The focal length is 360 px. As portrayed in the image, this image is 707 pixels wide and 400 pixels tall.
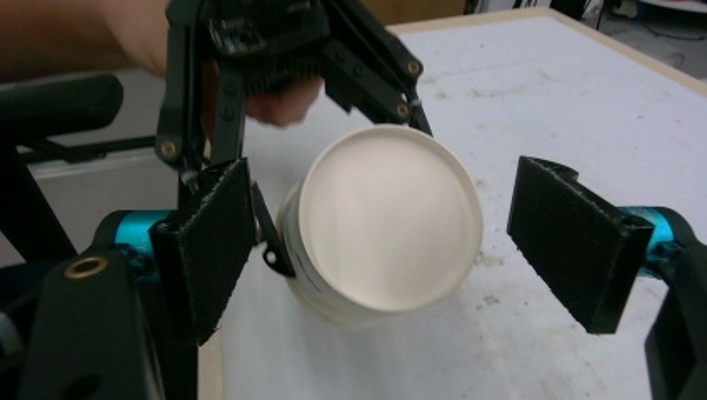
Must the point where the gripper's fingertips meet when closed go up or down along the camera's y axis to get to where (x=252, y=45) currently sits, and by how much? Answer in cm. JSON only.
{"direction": "up", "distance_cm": 6.8}

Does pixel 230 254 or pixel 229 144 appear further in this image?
pixel 229 144

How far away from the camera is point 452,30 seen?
1.729 ft

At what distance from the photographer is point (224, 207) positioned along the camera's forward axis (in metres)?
0.087

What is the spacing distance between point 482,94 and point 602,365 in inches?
11.37

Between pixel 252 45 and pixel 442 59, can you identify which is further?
pixel 442 59

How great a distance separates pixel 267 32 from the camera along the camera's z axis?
141 mm

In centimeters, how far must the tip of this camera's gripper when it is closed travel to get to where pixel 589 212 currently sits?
5.6

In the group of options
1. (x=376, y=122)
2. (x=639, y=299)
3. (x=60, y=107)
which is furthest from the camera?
(x=60, y=107)

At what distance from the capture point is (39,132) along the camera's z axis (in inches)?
13.41

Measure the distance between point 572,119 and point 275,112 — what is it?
0.310 m

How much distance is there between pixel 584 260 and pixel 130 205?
1345 millimetres

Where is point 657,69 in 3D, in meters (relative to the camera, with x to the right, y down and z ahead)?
(0.365, -0.158, 0.430)

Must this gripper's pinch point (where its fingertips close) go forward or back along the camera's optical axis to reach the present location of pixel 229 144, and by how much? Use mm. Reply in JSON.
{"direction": "forward", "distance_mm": 31}

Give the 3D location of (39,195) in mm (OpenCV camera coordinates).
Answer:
(-353, -5, 404)

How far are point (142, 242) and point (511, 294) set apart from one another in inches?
8.30

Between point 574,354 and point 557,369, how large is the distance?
1.5 cm

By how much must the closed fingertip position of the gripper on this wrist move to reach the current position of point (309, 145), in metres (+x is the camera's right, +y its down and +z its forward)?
(-0.050, -0.059, 0.226)

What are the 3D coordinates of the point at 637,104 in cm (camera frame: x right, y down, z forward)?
(29.8, -10.1, 37.5)

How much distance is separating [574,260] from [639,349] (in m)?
0.180

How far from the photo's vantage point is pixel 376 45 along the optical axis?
0.516ft

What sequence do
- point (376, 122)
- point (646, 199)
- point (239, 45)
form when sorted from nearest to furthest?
1. point (239, 45)
2. point (376, 122)
3. point (646, 199)

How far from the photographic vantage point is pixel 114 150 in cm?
135.9

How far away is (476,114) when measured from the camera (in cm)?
36.9

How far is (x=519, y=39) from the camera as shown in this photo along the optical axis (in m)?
0.499

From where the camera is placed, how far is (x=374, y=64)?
0.527 feet
